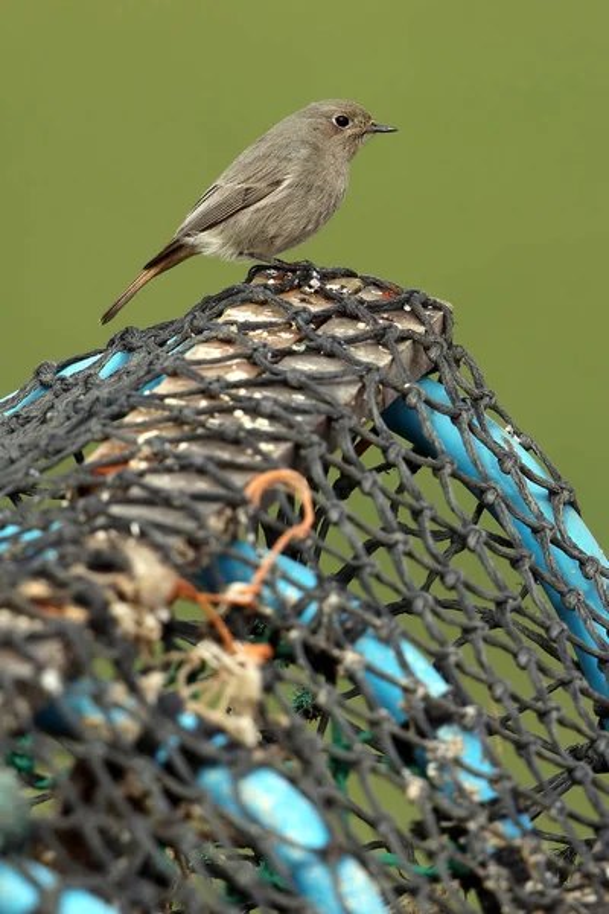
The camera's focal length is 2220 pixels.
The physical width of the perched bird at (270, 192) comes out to 4.1 cm.
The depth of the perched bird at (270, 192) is 85.1 cm.
